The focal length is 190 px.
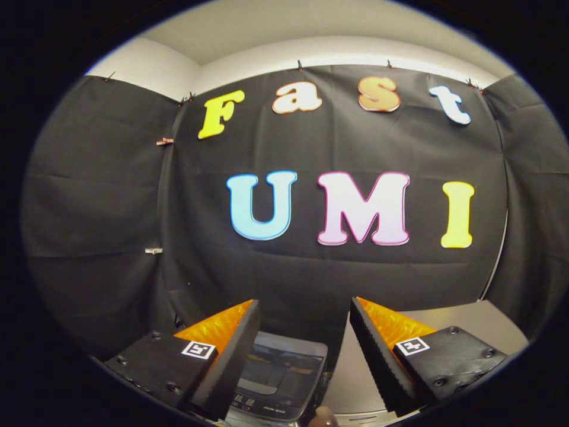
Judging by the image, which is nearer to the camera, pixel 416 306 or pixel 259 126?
pixel 416 306

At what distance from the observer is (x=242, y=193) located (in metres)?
0.843

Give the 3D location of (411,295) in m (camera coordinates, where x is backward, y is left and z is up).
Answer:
(-0.576, -0.487, -0.365)

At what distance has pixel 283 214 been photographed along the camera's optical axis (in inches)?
30.45

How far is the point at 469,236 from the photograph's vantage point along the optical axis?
0.499 m

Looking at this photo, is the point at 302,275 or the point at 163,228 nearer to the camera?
the point at 302,275

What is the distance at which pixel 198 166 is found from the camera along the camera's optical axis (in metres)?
0.946

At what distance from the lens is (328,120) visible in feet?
2.364

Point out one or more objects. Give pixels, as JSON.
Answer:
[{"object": "washing machine", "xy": [279, 379]}]

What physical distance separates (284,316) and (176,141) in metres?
1.303

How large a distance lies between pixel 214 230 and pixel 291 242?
15.34 inches

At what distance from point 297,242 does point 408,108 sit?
825mm

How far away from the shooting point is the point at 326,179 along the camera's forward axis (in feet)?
2.352

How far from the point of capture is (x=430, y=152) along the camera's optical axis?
0.570 meters

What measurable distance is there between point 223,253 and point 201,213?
0.256 metres

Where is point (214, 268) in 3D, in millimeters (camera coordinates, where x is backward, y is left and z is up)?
(-884, 351, -304)

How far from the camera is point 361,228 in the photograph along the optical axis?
0.667m

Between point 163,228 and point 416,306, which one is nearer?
point 416,306
